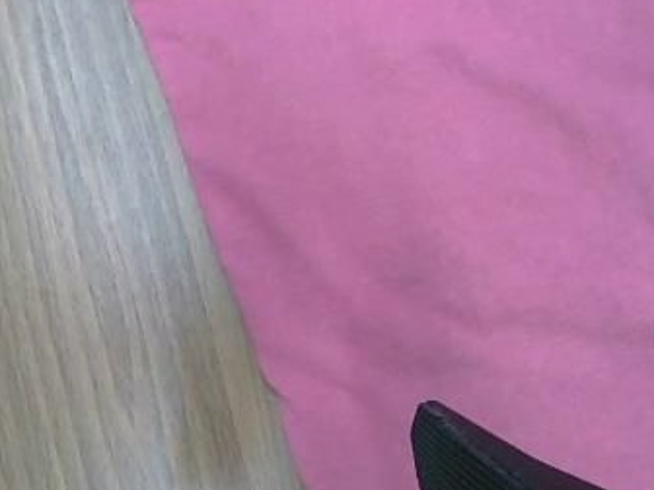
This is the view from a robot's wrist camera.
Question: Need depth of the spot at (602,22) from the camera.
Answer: 23 cm.

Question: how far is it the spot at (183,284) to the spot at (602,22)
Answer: 14 cm.

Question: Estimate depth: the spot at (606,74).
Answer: 23 cm.

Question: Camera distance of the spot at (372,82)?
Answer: 24 cm.

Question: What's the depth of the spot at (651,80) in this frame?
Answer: 23 cm.

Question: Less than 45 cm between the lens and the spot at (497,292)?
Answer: Yes.

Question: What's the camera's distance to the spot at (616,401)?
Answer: 22 cm.

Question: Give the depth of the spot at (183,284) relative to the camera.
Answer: 23 cm.

